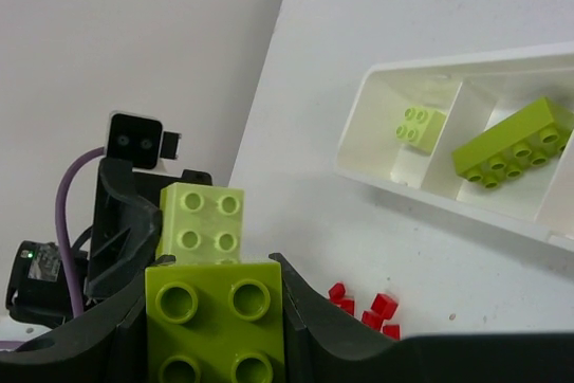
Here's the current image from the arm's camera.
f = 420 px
1. If I add a logo on one half, which half makes it overlap the part of the white tray located at [476, 89], right or left?
Right.
2. Rotating the image by a full turn, which half holds the white tray located at [476, 89], left or right?
Right.
3. If the photo is trimmed a little at a time from the bottom, which of the bumpy green brick located at [201, 215] or the lime-green lego located at [216, 350] gets cut off first?
The lime-green lego.
